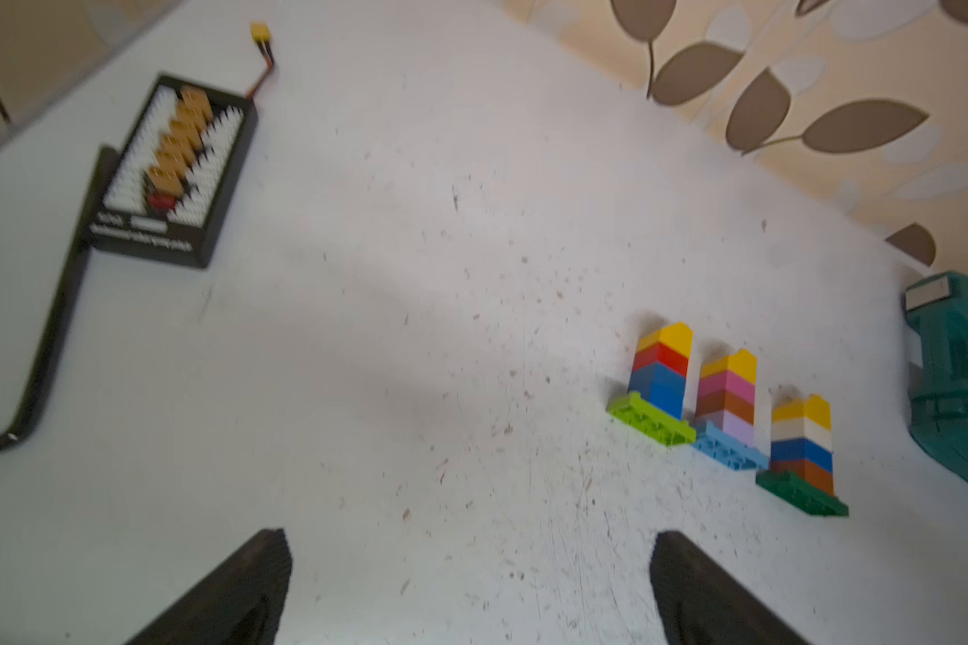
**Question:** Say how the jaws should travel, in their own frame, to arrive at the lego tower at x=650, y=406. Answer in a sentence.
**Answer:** Move the gripper 14.4 centimeters to the right, 9.3 centimeters down and 18.2 centimeters forward.

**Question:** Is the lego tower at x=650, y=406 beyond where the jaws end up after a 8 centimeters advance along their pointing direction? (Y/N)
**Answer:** Y

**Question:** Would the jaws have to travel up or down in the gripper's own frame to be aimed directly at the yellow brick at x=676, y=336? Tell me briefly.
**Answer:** You'd move down.

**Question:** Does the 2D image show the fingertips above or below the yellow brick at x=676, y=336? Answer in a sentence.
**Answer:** The fingertips appear below the yellow brick at x=676, y=336 in the 2D image.

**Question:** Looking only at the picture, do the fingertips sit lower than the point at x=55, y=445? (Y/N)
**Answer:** Y.

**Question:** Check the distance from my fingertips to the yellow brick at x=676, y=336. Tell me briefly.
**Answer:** 30.5 centimeters.

